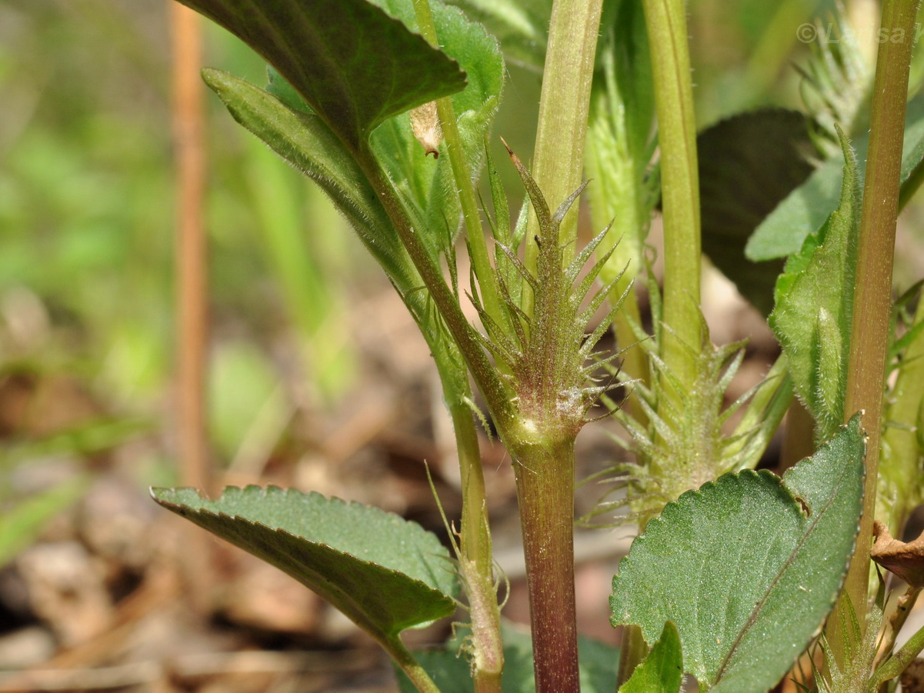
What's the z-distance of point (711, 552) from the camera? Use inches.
Approx. 5.1 in
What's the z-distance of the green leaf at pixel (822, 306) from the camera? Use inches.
Approx. 5.2 in
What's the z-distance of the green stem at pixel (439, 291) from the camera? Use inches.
Approx. 4.9 in
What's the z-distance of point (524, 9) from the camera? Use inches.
Approx. 6.3 in
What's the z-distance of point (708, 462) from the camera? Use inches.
Approx. 5.6 in
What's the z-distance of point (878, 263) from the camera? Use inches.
Approx. 4.9 in
